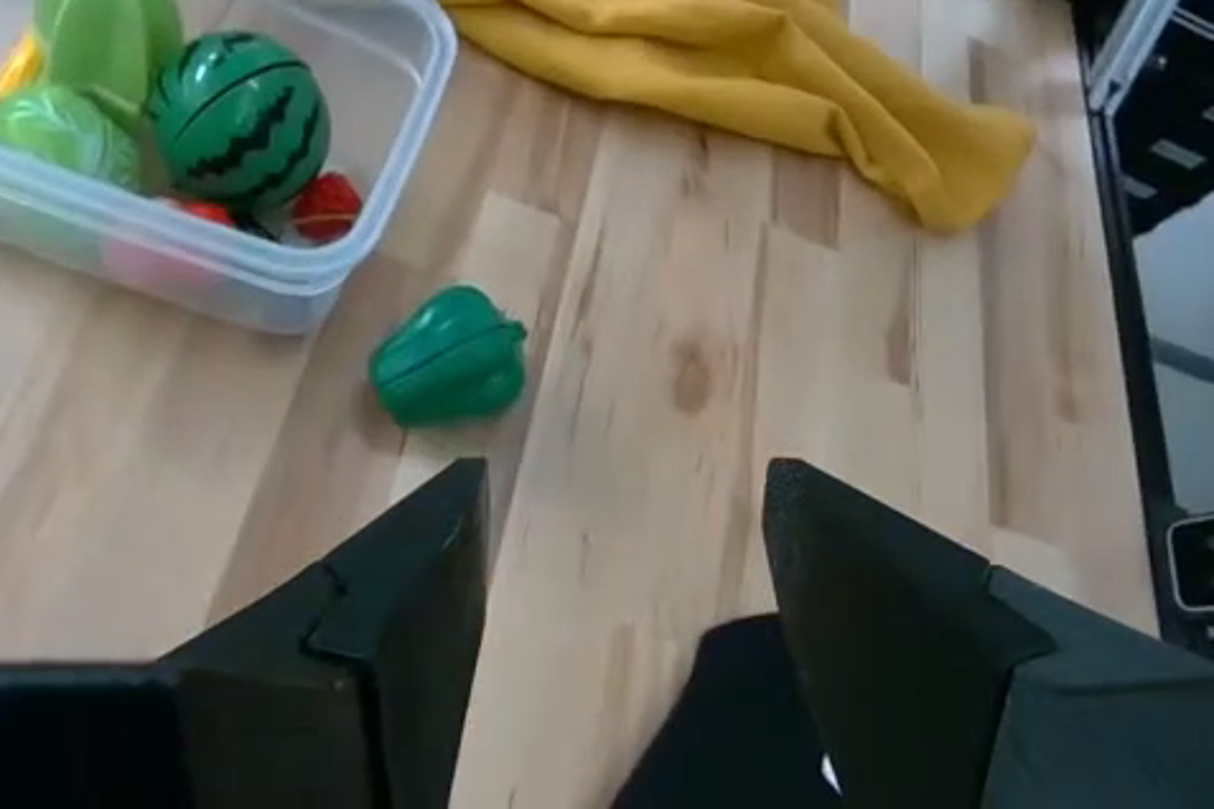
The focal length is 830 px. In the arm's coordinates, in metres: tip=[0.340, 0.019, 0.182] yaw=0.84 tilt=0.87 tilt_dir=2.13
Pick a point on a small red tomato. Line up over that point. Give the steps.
Small red tomato: pixel (327, 207)
Where the gripper would land: (421, 671)
Error right in the image ≈ -0.053 m
Error up in the image ≈ 0.164 m
Image right, in the arm's axes = (cos(yaw), sin(yaw)) = (cos(0.84), sin(0.84)) = (0.667, 0.745)
Image up, in the arm's axes = (-sin(yaw), cos(yaw)) = (-0.745, 0.667)
Move = error right × image right + error up × image up = -0.053 × (0.667, 0.745) + 0.164 × (-0.745, 0.667) = (-0.158, 0.070) m
Target = tip + move = (0.340, 0.019) + (-0.158, 0.070) = (0.182, 0.089) m
Distance to move = √((-0.158)² + 0.070²) = 0.173 m
Lined up to begin with (within 0.02 m)? 0.173 ≥ 0.02, so no
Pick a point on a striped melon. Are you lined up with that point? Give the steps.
Striped melon: pixel (237, 110)
Where the gripper would land: (421, 671)
Error right in the image ≈ -0.084 m
Error up in the image ≈ 0.166 m
Image right, in the arm's axes = (cos(yaw), sin(yaw)) = (cos(0.84), sin(0.84)) = (0.667, 0.745)
Image up, in the arm's axes = (-sin(yaw), cos(yaw)) = (-0.745, 0.667)
Move = error right × image right + error up × image up = -0.084 × (0.667, 0.745) + 0.166 × (-0.745, 0.667) = (-0.180, 0.048) m
Target = tip + move = (0.340, 0.019) + (-0.180, 0.048) = (0.160, 0.067) m
Distance to move = √((-0.180)² + 0.048²) = 0.186 m
Lined up (within 0.02 m)? 0.186 ≥ 0.02, so no
